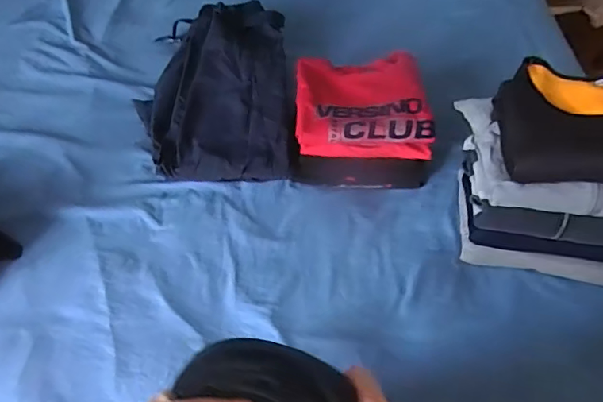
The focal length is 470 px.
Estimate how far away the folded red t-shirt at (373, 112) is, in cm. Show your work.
Edges: (296, 115), (433, 115)
Physical size ~ 28.7 cm
Size in pixels = 433 - 296 = 137 px
Depth = focal length * physical size / size in pixels = 470 * 28.7 / 137 = 98.5 cm
